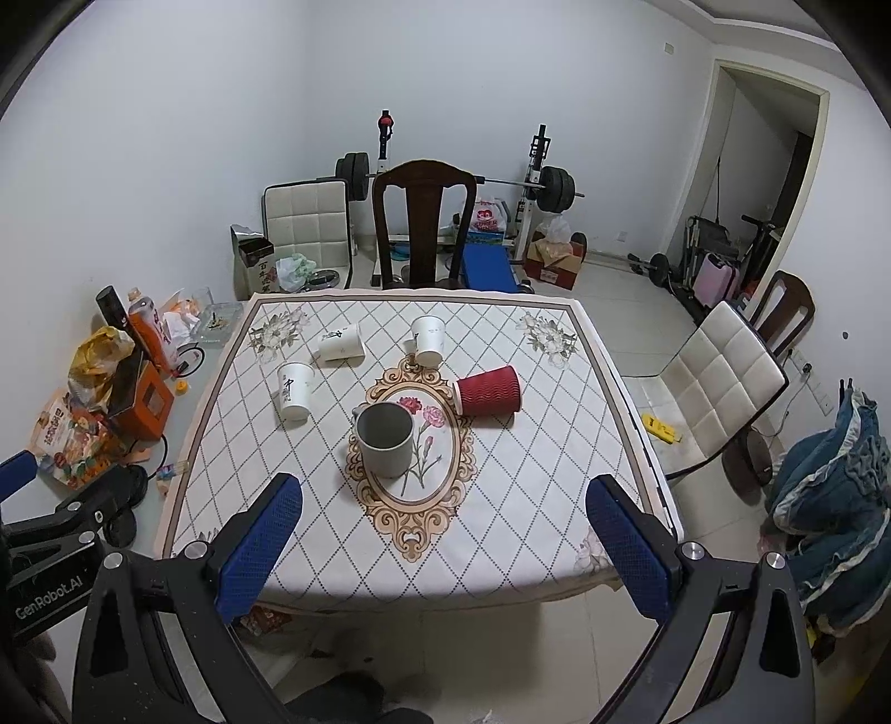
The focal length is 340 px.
A crop window starts centred on the image; to bring it closer to the plastic bag at (295, 267), should it slide right or left?
left
Pushing the plastic bag at (295, 267) from its left side in the image, would it travel toward the edge or the middle of the photo?
the middle
